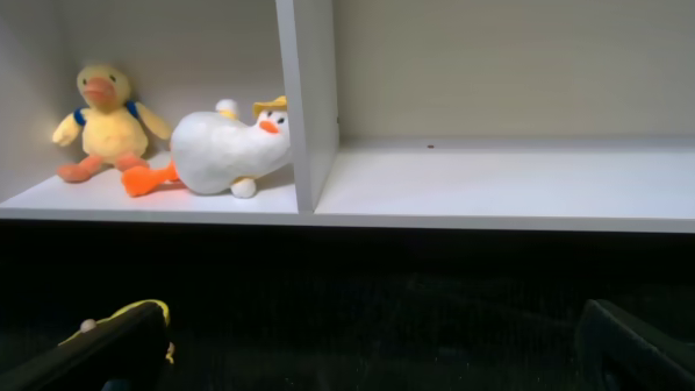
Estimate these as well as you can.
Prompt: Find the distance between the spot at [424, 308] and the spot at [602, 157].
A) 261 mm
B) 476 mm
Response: A

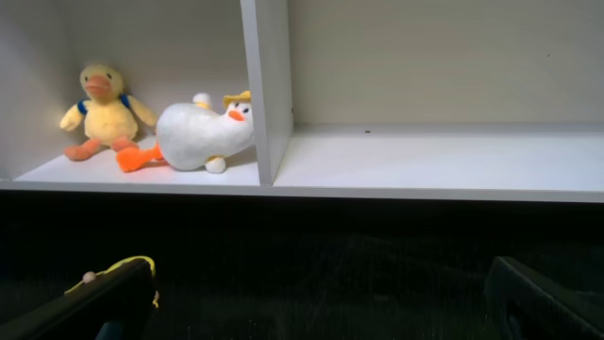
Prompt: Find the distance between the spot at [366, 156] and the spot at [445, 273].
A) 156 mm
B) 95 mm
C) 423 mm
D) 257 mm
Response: A

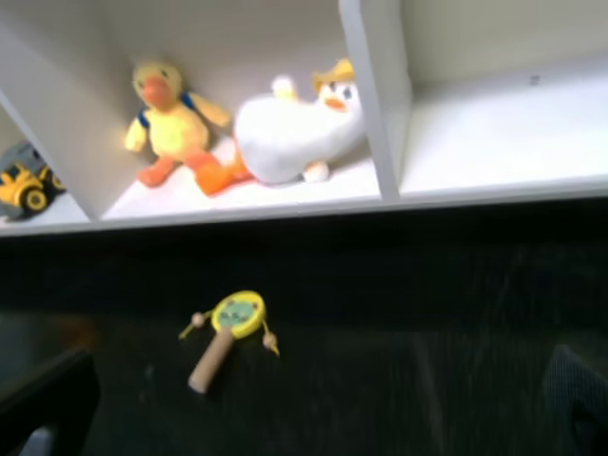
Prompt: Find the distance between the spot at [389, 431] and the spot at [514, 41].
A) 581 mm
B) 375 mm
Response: B

